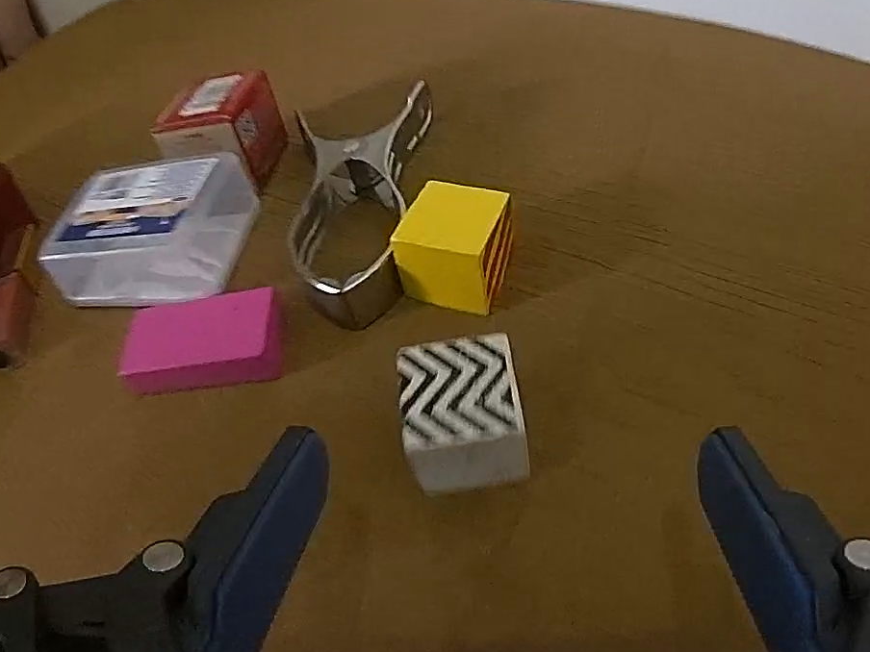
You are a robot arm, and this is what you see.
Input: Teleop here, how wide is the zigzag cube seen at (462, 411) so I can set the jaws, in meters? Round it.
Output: 0.03 m
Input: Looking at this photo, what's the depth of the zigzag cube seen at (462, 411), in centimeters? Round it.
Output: 13 cm
